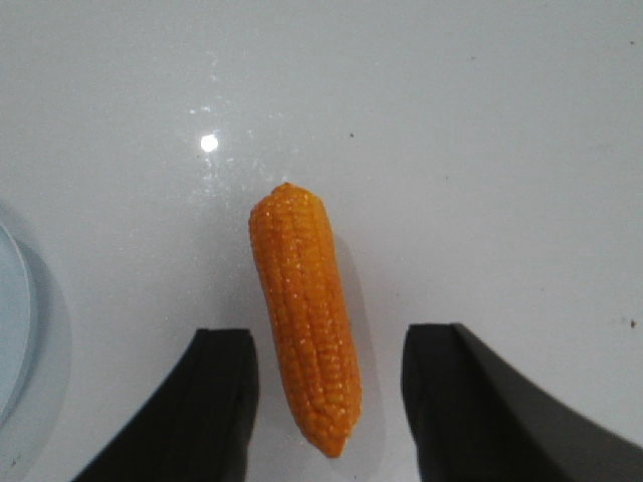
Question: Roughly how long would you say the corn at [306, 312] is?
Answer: 13.7 cm

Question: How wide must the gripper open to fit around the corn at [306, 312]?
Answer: 3.9 cm

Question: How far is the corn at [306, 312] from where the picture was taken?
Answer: 24.5 cm

